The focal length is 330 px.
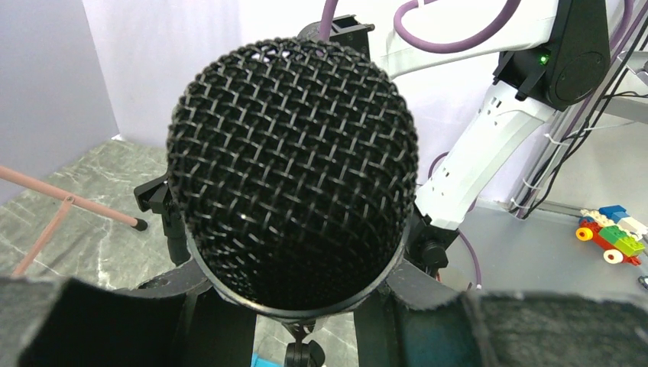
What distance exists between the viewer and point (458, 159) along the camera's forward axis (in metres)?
0.420

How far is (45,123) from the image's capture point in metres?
0.659

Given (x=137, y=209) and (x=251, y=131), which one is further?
(x=137, y=209)

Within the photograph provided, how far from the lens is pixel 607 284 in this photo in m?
0.600

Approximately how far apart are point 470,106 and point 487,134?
1.028ft

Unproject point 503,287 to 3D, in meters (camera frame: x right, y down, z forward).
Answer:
(0.312, 0.177, 0.567)

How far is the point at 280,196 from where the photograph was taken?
0.218ft

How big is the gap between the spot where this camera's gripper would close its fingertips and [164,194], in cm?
24.6

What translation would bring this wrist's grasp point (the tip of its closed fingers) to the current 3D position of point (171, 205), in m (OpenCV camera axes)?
(-0.152, 0.003, 0.193)

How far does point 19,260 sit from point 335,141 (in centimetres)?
66.0

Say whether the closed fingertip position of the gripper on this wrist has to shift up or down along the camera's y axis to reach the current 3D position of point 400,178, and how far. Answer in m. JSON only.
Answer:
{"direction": "up", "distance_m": 0.019}

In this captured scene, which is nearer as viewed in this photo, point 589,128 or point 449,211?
point 449,211

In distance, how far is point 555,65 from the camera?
0.319 m

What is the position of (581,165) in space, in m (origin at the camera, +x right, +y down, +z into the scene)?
(0.575, -0.045, 0.728)

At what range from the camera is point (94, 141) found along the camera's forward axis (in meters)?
0.785

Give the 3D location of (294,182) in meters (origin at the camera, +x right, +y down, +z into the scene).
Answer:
(-0.006, -0.001, 0.067)

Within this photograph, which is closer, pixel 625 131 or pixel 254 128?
pixel 254 128

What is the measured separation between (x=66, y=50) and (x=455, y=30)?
2.501 feet

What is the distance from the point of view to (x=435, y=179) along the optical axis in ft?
1.462

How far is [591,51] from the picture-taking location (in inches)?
12.47

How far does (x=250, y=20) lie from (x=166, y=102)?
0.297 m

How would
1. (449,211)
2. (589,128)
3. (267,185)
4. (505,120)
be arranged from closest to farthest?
(267,185), (505,120), (449,211), (589,128)

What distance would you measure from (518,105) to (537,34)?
0.249 ft

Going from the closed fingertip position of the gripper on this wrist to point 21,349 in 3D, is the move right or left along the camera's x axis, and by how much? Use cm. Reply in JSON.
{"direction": "left", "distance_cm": 2.2}

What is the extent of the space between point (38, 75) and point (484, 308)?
2.789 ft

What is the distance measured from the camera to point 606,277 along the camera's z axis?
616 millimetres

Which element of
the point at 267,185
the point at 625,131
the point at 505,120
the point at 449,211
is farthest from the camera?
the point at 625,131
